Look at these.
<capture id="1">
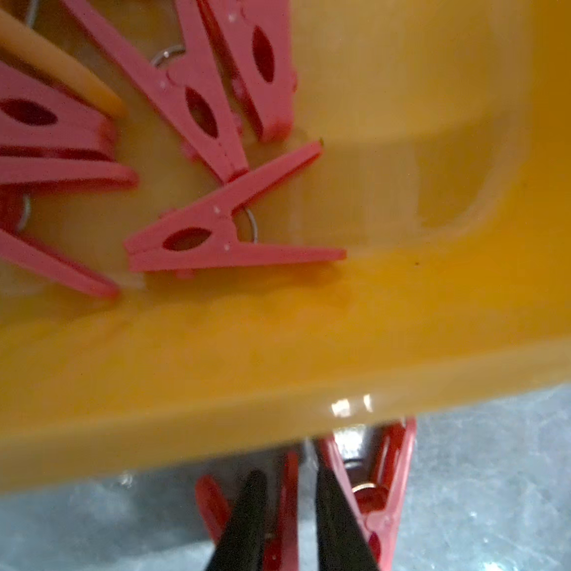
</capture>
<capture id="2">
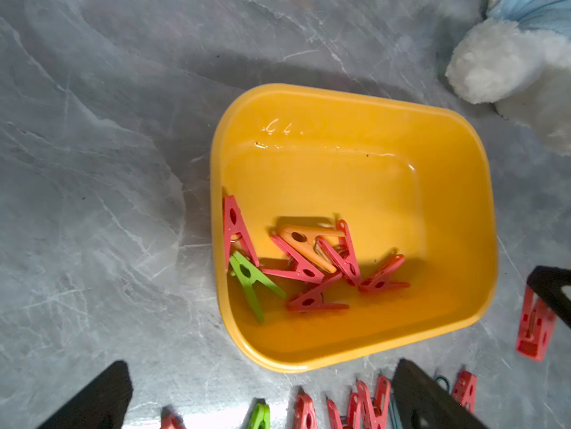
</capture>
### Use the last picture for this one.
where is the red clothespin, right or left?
right

